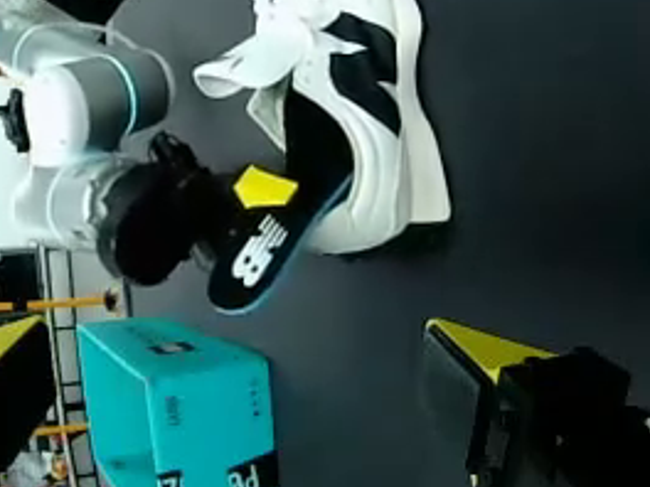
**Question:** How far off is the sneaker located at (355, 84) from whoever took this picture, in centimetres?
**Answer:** Estimated at 35.9 centimetres.

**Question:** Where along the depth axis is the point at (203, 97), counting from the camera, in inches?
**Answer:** I'd estimate 28.1 inches.

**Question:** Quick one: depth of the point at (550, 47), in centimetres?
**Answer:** 30.6 centimetres.

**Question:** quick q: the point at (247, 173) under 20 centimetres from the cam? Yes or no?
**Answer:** No

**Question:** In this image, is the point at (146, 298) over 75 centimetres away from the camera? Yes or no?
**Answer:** Yes

